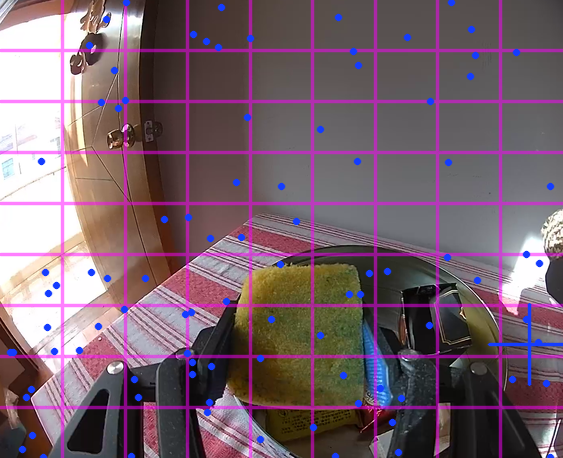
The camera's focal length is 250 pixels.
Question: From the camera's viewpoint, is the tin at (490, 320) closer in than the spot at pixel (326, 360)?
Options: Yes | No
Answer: No

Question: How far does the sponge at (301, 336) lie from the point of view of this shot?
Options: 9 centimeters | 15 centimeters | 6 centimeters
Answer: 9 centimeters

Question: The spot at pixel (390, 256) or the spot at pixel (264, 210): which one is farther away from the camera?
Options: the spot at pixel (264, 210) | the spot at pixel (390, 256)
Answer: the spot at pixel (264, 210)

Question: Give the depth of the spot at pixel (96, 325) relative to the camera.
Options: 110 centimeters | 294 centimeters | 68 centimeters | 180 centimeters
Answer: 110 centimeters

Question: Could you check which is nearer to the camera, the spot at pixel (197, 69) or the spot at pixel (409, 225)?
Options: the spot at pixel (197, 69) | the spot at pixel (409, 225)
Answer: the spot at pixel (409, 225)

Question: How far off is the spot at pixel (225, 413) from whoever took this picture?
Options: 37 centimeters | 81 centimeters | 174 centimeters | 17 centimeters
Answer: 17 centimeters

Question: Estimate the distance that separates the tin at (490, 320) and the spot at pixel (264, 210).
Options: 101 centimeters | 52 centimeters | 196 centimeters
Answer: 52 centimeters

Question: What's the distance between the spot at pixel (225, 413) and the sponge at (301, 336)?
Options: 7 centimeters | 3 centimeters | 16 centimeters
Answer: 16 centimeters

